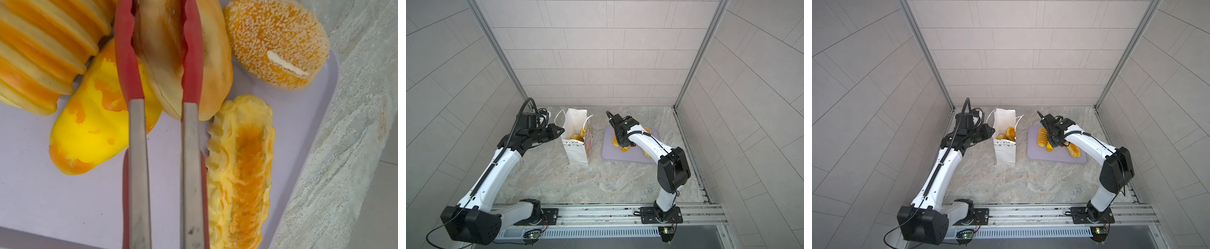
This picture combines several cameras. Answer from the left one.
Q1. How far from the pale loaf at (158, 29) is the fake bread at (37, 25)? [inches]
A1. 2.7 inches.

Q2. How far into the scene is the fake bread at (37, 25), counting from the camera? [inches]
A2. 5.4 inches.

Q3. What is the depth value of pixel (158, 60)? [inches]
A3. 5.9 inches.

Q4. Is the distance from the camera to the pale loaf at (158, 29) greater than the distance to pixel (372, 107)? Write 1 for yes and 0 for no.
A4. 0

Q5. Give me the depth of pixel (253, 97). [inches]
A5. 8.8 inches.

